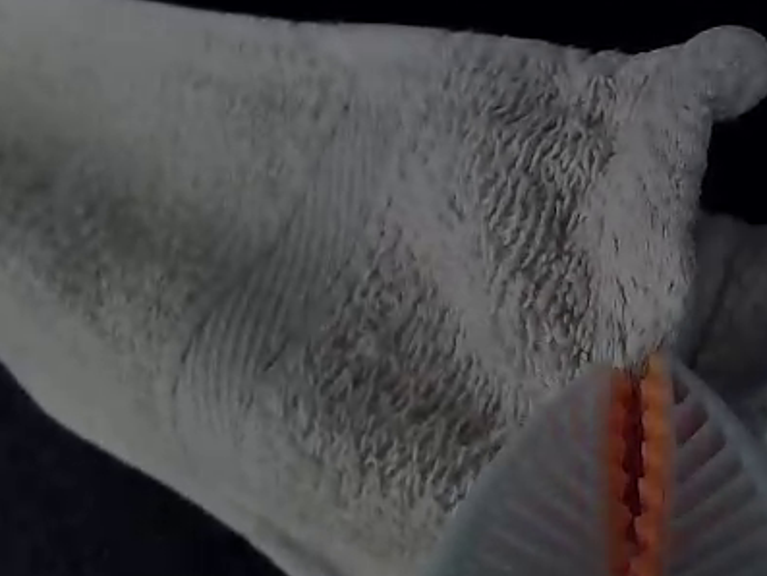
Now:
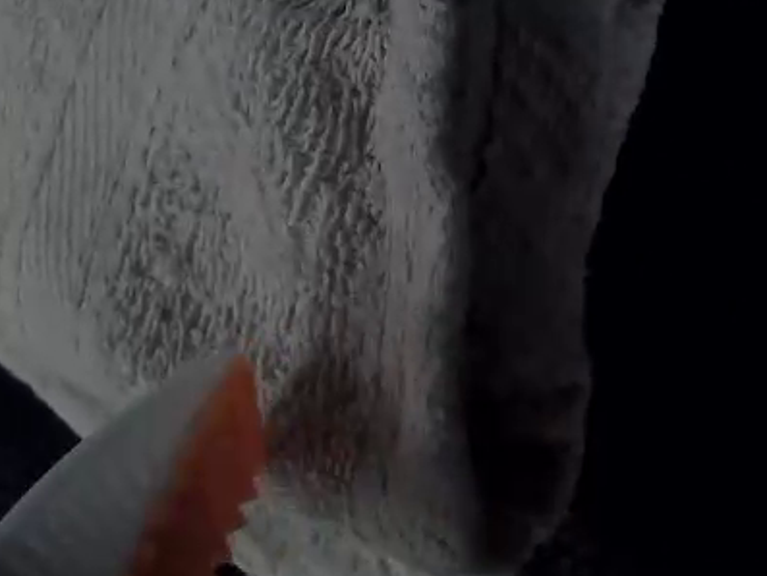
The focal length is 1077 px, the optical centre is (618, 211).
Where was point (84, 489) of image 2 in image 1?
on the gripper
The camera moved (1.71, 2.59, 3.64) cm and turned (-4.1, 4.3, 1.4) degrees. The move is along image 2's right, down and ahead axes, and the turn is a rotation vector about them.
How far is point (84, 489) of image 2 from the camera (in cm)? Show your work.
Same point in image 1: it moves with the camera, so can't triangulate
Depth by eye ≈ 9.1 cm
